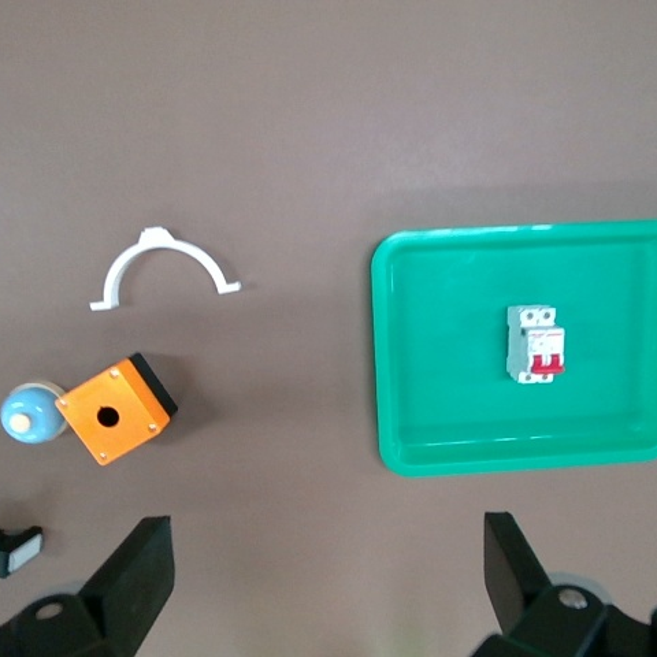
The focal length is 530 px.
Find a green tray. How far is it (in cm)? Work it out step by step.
Pixel: (456, 416)
Endpoints: (529, 226), (541, 467)
Span in the image = √((541 − 529)² + (467 − 226)²) = 241 px
Physical span ≈ 26.0 cm
Distance from the camera = focal length × physical span / span in the image = 530 × 26.0 / 241 = 57.2 cm
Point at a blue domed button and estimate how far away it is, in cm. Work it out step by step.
Pixel: (33, 420)
Endpoints: (31, 384), (33, 443)
Span in the image = √((33 − 31)² + (443 − 384)²) = 59 px
Physical span ≈ 6.0 cm
Distance from the camera = focal length × physical span / span in the image = 530 × 6.0 / 59 = 53.9 cm
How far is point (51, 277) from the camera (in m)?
0.54
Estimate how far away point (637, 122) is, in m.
0.54
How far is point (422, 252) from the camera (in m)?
0.55
